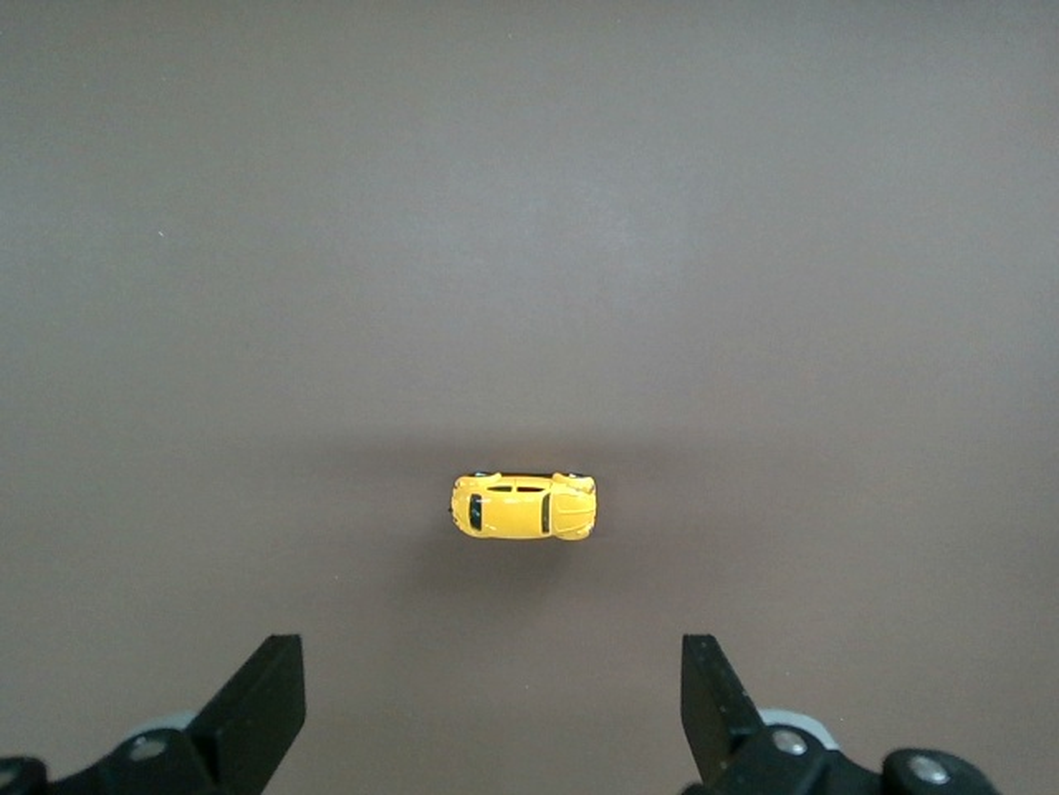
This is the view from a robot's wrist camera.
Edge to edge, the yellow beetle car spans five centimetres.
